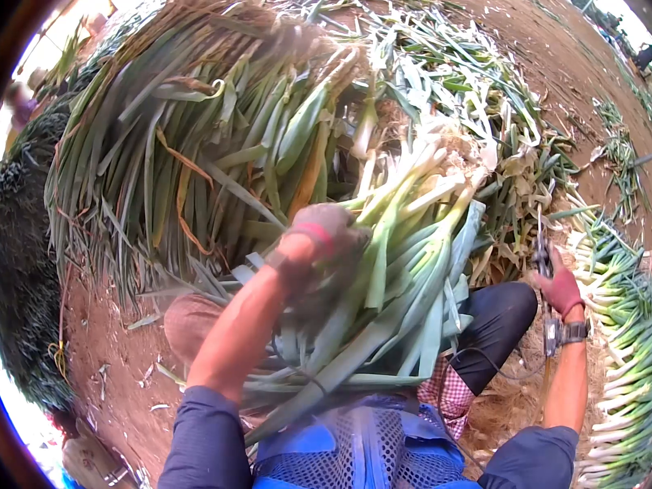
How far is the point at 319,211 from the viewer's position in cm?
36.2

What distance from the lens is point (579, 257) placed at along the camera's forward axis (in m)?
0.56

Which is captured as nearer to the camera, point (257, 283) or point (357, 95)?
point (257, 283)

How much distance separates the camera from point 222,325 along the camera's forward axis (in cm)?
26.5

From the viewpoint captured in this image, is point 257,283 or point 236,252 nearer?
point 257,283

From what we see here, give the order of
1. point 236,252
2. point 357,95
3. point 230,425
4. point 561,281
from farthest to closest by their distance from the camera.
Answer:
point 357,95 → point 236,252 → point 561,281 → point 230,425

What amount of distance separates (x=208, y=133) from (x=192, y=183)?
0.11 metres

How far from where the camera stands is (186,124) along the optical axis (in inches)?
17.37

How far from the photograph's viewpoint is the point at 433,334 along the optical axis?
0.38 metres

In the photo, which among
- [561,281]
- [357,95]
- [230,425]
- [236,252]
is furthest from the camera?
[357,95]

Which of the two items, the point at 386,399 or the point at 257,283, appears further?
the point at 386,399

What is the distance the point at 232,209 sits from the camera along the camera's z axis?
0.50 meters

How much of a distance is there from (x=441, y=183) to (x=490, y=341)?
1.095 feet

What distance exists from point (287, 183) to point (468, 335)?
19.07 inches

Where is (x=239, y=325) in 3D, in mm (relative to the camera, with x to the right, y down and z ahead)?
(-100, 90, 262)

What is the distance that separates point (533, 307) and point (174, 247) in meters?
0.73

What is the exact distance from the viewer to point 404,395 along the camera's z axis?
13.88 inches

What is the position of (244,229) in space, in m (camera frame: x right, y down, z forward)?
(-0.172, -0.032, 0.505)

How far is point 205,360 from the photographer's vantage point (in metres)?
0.24

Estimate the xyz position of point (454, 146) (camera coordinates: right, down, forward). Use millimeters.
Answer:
(312, -248, 525)

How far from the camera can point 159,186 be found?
41.0 centimetres

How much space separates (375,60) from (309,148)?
64.5cm

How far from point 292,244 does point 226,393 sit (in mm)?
205
